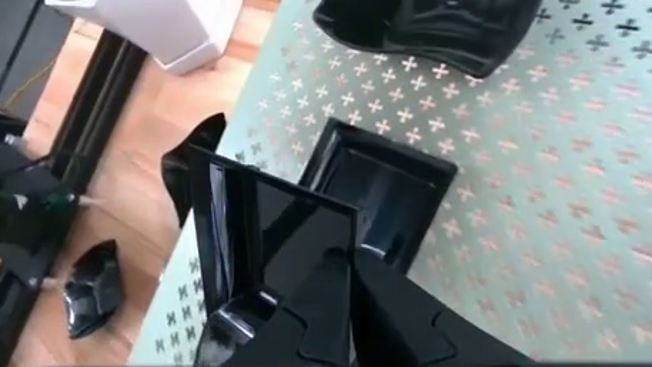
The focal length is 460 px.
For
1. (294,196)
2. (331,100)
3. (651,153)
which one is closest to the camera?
(294,196)

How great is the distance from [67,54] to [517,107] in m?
0.64

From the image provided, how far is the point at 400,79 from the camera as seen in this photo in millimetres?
220

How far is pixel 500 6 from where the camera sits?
0.649ft

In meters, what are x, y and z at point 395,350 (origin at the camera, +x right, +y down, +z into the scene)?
(0.010, 0.024, 0.068)

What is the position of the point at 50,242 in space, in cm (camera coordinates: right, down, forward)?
(-32.9, 7.0, 53.6)

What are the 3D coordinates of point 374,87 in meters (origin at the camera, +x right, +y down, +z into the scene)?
(0.023, -0.046, 0.226)

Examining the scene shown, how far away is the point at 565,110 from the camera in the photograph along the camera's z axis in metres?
0.18

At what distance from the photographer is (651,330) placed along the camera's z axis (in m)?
0.16

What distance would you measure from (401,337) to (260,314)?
7.4cm

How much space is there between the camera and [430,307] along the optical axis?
0.07m

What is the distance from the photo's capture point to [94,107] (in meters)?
0.56

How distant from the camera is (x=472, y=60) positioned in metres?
0.20

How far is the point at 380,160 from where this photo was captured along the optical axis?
0.20 metres

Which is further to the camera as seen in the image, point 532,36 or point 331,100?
point 331,100

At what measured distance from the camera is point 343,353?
62 millimetres

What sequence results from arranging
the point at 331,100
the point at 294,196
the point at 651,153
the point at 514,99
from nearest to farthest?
1. the point at 294,196
2. the point at 651,153
3. the point at 514,99
4. the point at 331,100

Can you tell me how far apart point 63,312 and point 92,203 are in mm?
129

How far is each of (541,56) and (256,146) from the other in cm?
14.3

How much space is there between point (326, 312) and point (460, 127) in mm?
150

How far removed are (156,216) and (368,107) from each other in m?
0.34

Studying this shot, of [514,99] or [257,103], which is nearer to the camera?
[514,99]

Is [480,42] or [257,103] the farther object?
[257,103]
